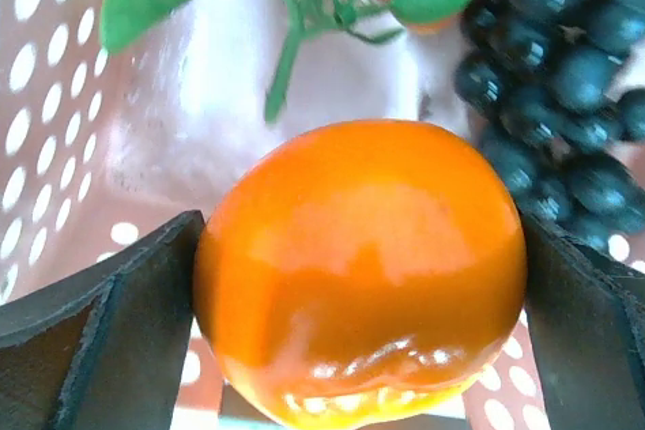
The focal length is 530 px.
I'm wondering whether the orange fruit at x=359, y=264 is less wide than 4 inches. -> Yep.
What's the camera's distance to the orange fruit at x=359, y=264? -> Roughly 4.0 inches.
